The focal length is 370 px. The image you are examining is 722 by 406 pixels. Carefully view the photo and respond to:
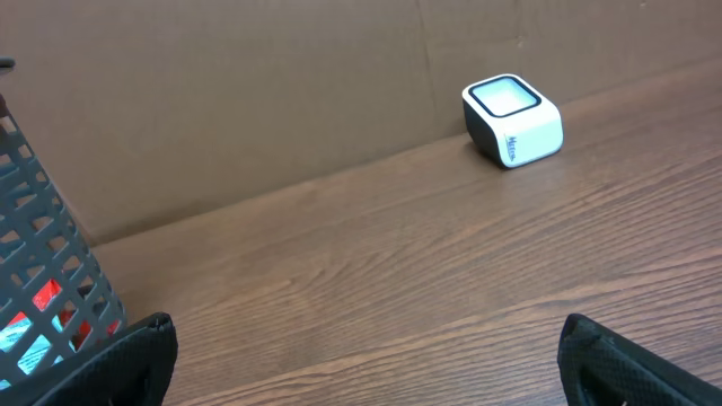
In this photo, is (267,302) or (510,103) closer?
(267,302)

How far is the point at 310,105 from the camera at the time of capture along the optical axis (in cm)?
59.4

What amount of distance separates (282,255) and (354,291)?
0.133 metres

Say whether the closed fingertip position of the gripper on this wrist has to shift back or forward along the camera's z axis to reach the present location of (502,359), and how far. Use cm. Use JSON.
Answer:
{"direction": "forward", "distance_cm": 16.6}

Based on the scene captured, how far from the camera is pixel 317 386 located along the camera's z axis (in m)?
0.283

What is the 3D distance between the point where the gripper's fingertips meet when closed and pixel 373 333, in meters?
0.231

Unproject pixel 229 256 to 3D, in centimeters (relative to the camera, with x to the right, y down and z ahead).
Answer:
(-17.8, 6.9, 48.9)

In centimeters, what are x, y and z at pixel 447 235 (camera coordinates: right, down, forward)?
(9.2, 3.3, 40.0)

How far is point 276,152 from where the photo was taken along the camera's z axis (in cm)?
62.6

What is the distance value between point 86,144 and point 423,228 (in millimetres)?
566

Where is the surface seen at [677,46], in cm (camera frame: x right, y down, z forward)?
(51.6, -25.9, 59.5)

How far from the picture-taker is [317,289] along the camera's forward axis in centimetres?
38.3

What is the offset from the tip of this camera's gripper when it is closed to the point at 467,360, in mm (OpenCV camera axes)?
(78, 80, 172)

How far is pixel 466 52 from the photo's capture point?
1.884 feet

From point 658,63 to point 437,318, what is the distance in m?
0.620

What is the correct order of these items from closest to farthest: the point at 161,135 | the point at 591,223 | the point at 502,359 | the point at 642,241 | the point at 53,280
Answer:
the point at 502,359 < the point at 53,280 < the point at 642,241 < the point at 591,223 < the point at 161,135

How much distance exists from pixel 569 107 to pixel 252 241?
0.540 meters

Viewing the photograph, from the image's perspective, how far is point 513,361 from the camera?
10.12 inches

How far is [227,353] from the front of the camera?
1.111ft

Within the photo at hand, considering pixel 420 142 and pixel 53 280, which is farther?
pixel 420 142

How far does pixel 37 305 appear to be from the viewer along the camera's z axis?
10.37 inches

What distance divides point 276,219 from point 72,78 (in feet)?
1.239

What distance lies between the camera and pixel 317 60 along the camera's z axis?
56.3cm

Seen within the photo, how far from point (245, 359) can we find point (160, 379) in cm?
26.5

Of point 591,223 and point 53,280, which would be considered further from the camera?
point 591,223

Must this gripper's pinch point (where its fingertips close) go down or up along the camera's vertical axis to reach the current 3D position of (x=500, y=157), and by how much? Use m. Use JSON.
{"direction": "up", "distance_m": 0.095}

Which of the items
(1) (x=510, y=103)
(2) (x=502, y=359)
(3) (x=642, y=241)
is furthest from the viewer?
(1) (x=510, y=103)
